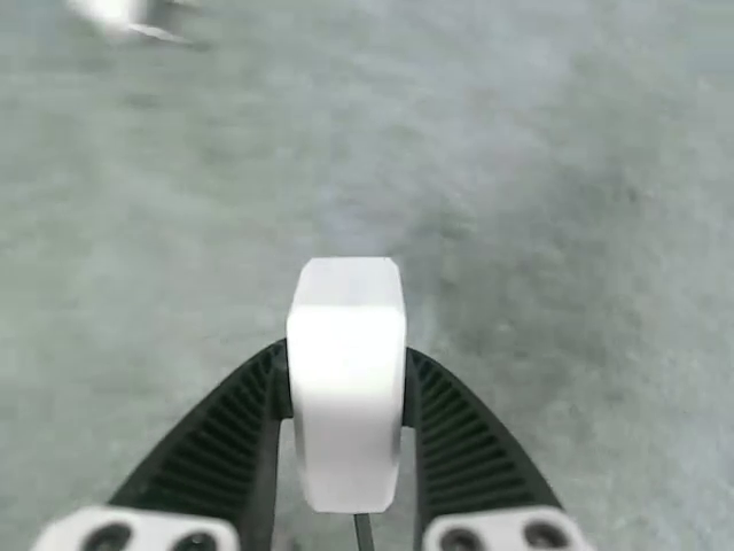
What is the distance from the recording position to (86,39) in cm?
17.2

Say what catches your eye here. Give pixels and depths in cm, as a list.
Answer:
- white plug (344, 389): 11.1 cm

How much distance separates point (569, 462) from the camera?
0.873 ft

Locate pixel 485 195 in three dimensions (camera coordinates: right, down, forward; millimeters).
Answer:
(52, -31, 219)

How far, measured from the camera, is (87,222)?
186 mm

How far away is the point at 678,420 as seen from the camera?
27.7 centimetres

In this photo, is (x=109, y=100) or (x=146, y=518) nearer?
(x=146, y=518)

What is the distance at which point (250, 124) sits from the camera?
190mm

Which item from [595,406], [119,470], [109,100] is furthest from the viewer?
[595,406]

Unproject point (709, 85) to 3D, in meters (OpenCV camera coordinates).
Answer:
(0.157, -0.083, 0.235)

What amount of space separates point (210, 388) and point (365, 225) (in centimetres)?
9.1

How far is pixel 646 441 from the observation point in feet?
0.90

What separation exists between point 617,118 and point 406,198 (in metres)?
0.10

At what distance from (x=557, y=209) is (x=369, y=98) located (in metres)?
0.10

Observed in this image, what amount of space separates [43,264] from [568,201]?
0.692 feet

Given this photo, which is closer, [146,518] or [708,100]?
[146,518]

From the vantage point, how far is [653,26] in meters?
0.22

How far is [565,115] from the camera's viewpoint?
0.22m
